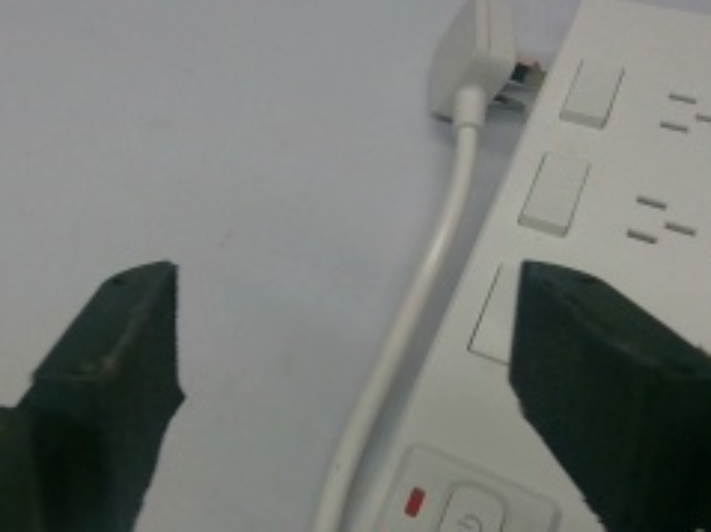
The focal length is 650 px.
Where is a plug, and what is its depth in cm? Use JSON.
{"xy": [474, 57], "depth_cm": 21.7}
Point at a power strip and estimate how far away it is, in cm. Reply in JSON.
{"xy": [661, 194], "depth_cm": 18.9}
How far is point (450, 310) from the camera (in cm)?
18.2
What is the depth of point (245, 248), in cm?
23.2
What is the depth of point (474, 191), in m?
0.229
